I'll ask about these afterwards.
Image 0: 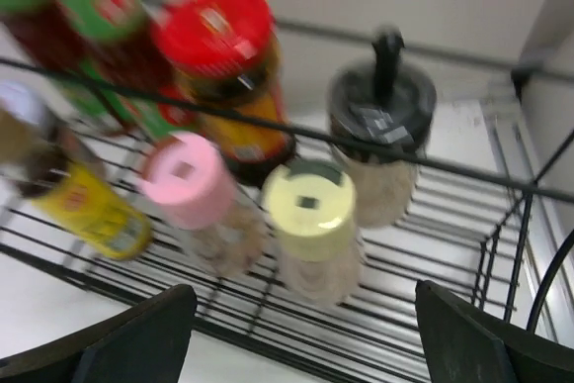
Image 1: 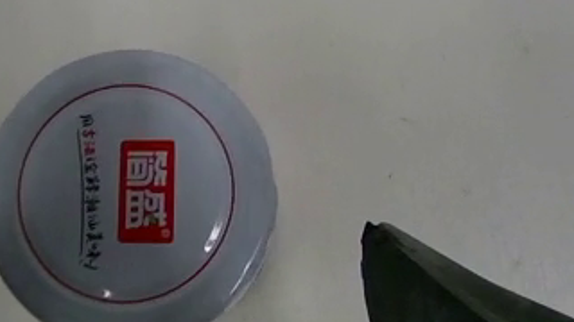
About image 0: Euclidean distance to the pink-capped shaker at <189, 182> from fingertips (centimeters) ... 9.9
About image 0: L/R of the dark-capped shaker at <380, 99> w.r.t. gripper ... right
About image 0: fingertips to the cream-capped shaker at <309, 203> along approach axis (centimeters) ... 5.9
